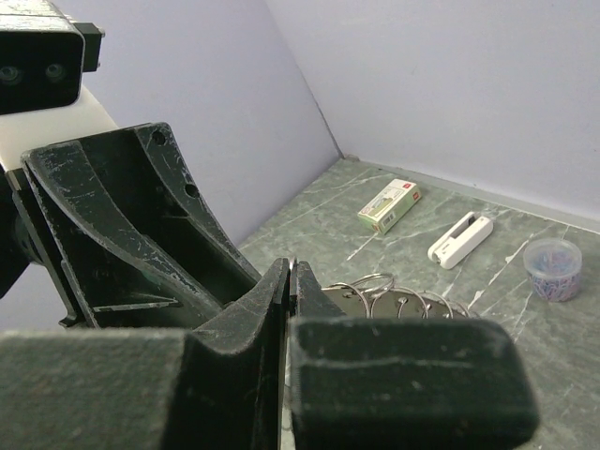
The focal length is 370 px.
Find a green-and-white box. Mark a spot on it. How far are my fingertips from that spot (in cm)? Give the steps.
Where the fingertips would meet: at (299, 264), depth ~ 14.9 cm
Green-and-white box: at (400, 194), depth ~ 67.6 cm
Forward = object depth - fingertip depth = 67.6 - 14.9 = 52.7 cm
Right of the fingertips ~ 17.5 cm
Down from the fingertips ~ -6.8 cm
Total distance = sqrt(forward**2 + right**2 + down**2) = sqrt(52.7**2 + 17.5**2 + (-6.8)**2) = 55.9 cm
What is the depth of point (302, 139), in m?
0.896
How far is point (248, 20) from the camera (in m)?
0.741
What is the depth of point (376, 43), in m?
0.610
